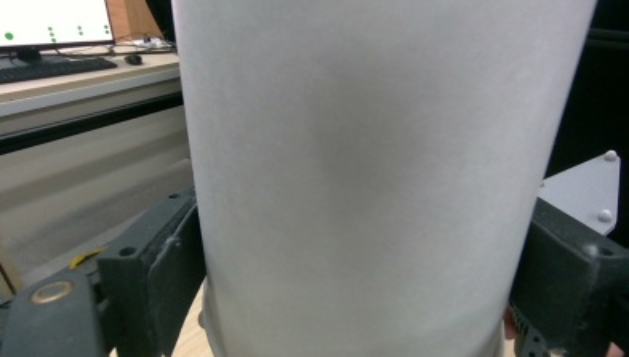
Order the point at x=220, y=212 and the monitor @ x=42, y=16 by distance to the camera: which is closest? The point at x=220, y=212.
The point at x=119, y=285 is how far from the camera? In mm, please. Around 64 millimeters.
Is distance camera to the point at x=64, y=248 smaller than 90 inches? Yes.
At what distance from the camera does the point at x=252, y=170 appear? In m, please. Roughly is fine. Around 0.05 meters.
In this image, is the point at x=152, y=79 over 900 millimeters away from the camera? Yes.
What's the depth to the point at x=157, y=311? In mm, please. Around 68 millimeters.
